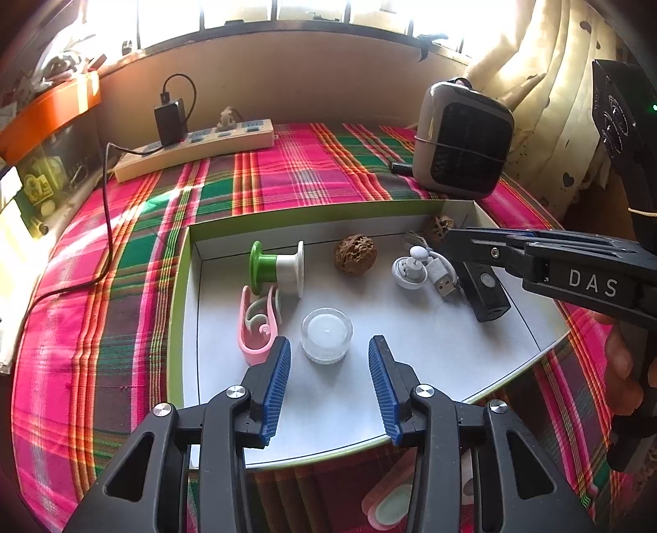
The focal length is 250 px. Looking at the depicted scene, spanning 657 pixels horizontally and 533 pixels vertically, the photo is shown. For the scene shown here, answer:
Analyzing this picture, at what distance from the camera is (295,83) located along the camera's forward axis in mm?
379

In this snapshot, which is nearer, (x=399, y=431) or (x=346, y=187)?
(x=399, y=431)

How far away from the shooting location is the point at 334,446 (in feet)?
0.352

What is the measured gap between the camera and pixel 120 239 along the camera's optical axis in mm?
188

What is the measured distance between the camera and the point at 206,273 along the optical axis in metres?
0.168

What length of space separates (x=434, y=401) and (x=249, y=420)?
0.061 meters

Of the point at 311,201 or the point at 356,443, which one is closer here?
the point at 356,443

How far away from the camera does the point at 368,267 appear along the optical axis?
0.545 feet

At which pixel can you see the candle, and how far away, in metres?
(327, 334), 0.128 metres

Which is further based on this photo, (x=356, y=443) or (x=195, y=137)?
(x=195, y=137)

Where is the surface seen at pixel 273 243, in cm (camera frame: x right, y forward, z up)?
(-4.0, 18.1, 2.6)

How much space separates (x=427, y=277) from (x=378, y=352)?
9.9cm

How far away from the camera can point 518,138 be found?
41.4cm

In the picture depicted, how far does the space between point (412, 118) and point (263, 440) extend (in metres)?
0.611

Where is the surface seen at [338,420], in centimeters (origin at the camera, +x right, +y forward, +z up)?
(0.5, 11.6, -7.3)

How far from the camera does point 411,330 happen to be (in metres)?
0.153

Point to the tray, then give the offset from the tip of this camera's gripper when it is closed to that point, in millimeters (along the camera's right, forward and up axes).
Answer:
[451,352], offset (79, 14, -13)

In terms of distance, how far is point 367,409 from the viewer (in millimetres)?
121

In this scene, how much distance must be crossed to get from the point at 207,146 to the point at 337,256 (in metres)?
0.272
